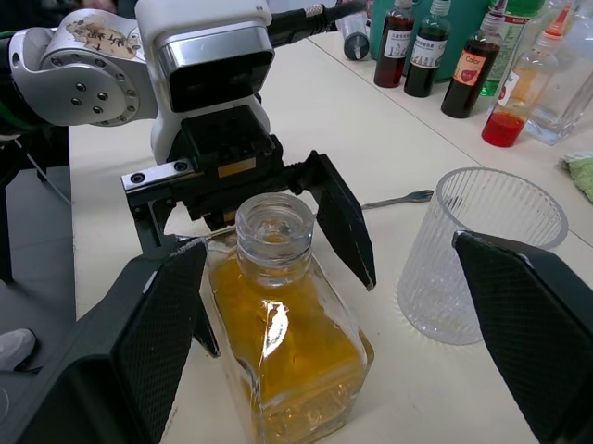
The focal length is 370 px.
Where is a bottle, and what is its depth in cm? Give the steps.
Pixel: (435, 28)
Edge pixels: (414, 43), (443, 52)
Span in the image = √((443 − 414)² + (52 − 43)²) = 30 px
Actual span ≈ 3.8 cm
Depth = focal length × actual span / span in the image = 370 × 3.8 / 30 = 46.9 cm
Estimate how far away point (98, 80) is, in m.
0.204
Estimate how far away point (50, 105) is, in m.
0.210
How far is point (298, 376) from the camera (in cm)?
13.0
